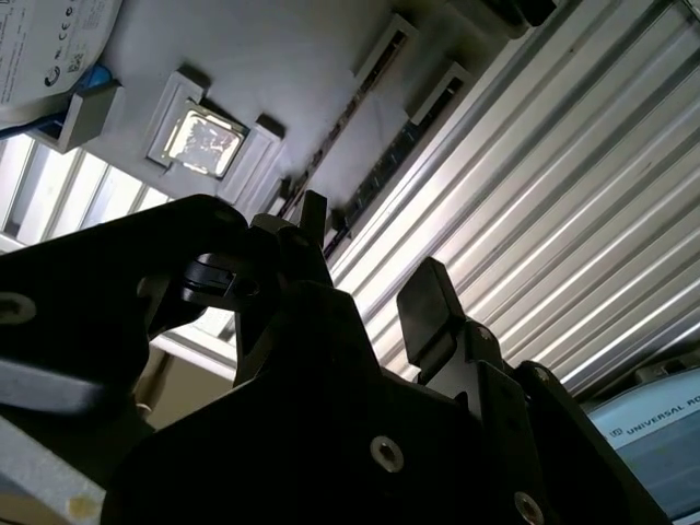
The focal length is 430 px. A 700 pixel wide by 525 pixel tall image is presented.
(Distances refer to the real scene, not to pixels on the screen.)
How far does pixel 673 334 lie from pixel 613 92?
211 millimetres

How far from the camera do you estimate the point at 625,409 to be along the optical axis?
332 millimetres

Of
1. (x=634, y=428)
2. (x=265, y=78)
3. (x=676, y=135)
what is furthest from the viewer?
(x=634, y=428)

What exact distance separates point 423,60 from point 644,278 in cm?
22.8

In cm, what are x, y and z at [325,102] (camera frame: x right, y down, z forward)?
(-1.3, -8.8, 23.8)

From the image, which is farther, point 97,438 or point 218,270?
point 218,270

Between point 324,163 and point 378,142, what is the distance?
0.03 metres

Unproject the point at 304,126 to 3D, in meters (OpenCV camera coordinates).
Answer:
(-0.025, -0.077, 0.244)

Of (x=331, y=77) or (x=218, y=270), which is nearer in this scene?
(x=218, y=270)

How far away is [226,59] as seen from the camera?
22.5 centimetres

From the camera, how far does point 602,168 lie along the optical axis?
0.27 meters

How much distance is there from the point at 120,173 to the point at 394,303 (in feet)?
0.66

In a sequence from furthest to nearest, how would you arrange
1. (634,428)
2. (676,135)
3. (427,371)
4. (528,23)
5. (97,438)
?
(634,428) > (676,135) > (528,23) > (427,371) > (97,438)

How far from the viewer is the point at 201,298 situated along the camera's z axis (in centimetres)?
9.9

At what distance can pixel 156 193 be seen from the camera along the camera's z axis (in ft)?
0.88

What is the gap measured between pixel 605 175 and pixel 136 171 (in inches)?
11.35

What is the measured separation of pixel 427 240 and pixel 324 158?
9.1 cm

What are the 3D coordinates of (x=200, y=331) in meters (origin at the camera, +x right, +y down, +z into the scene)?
(-0.114, 0.054, 0.331)

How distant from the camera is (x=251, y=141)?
241 millimetres

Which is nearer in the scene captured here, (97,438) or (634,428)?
(97,438)

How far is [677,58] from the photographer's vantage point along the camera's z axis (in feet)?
0.77

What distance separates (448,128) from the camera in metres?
0.25

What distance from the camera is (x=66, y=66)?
192mm
